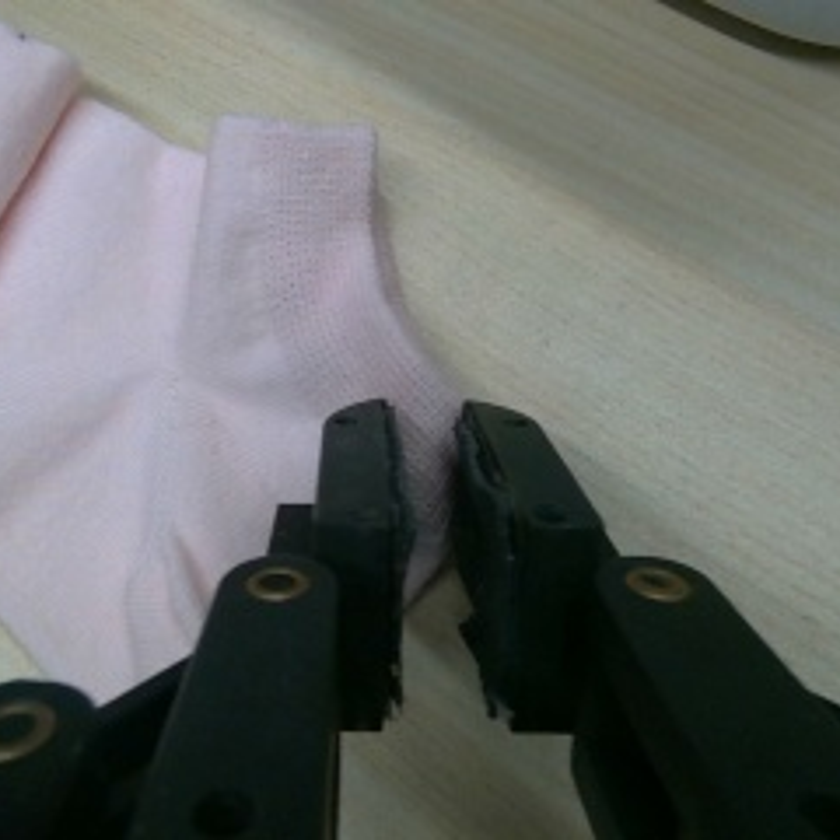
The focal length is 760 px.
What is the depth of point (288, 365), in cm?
9.8
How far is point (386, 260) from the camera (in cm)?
12.4
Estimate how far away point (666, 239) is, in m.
0.122
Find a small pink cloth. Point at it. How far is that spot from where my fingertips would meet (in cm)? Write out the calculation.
Where the fingertips would meet: at (419, 463), depth ≈ 11.2 cm
Small pink cloth: at (36, 320), depth ≈ 12.7 cm
Forward = object depth − fingertip depth = 12.7 − 11.2 = 1.5 cm
Right of the fingertips ≈ -6.3 cm
Down from the fingertips ≈ -2.3 cm
Straight-line distance = √(forward² + right² + down²) = √(1.5² + (-6.3)² + (-2.3)²) = 6.9 cm
